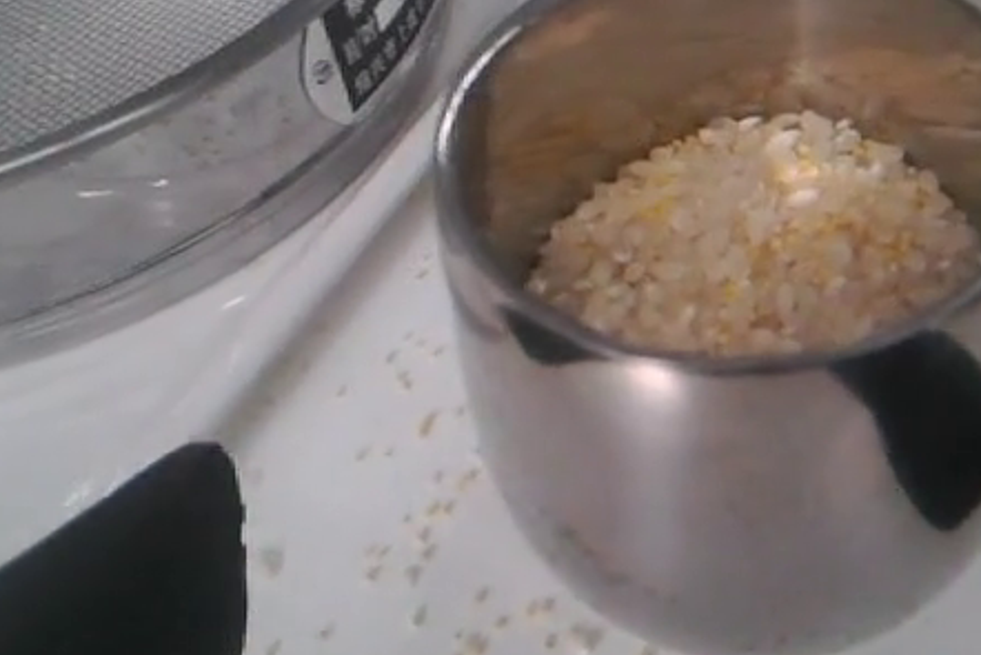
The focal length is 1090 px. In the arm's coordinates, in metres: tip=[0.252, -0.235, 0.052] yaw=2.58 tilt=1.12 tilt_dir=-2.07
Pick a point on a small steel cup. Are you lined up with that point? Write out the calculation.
Small steel cup: pixel (744, 507)
Going straight down, the gripper lands at: (626, 517)
Error right in the image: about 0.013 m
Error up in the image: about -0.004 m
Image right, in the arm's axes = (cos(yaw), sin(yaw)) = (cos(2.58), sin(2.58)) = (-0.846, 0.533)
Image up, in the arm's axes = (-sin(yaw), cos(yaw)) = (-0.533, -0.846)
Move = error right * image right + error up * image up = 0.013 * (-0.846, 0.533) + (-0.004) * (-0.533, -0.846) = (-0.009, 0.010) m
New position = tip + move = (0.252, -0.235) + (-0.009, 0.010) = (0.243, -0.225) m
Distance to move = sqrt((-0.009)^2 + 0.010^2) = 0.013 m
Lined up (within 0.02 m)? 0.013 < 0.02, so yes
